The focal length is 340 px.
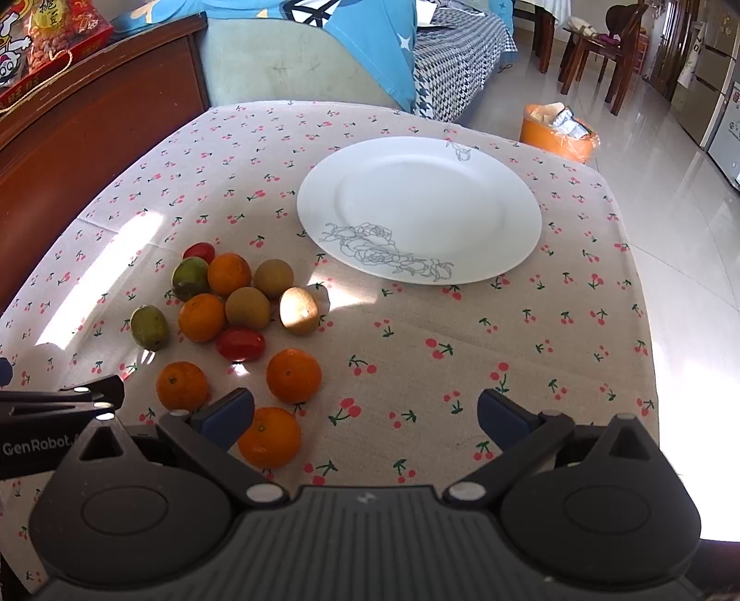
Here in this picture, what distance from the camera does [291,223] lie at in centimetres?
27.4

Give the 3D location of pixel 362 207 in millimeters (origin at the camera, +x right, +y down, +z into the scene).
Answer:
(-2, -86, 277)

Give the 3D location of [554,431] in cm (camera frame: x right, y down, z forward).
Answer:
(4.8, 3.1, 7.4)

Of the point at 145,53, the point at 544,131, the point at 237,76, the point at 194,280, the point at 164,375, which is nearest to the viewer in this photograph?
the point at 164,375

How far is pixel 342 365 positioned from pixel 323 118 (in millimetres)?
344

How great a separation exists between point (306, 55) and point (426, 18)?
741 mm

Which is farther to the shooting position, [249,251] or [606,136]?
[606,136]

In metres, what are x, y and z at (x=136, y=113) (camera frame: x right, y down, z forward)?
(-0.307, -0.264, 0.329)

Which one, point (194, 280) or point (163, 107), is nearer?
point (194, 280)

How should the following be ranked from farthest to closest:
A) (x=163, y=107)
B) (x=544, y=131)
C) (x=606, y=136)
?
(x=606, y=136) > (x=544, y=131) > (x=163, y=107)

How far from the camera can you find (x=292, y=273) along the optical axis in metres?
0.221

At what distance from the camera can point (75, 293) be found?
0.234m

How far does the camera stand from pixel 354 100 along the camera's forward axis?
0.391m

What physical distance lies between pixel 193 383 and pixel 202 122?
1.375 feet

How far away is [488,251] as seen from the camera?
0.238 metres

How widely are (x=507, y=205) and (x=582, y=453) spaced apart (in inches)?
9.64

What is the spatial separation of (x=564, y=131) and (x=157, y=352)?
817 mm

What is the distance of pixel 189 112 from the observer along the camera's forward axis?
0.419 m

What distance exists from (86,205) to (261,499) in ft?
1.490

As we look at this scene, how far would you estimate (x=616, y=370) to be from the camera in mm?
189

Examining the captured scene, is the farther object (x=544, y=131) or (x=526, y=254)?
(x=544, y=131)

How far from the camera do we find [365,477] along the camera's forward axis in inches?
6.41

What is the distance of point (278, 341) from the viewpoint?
0.691ft
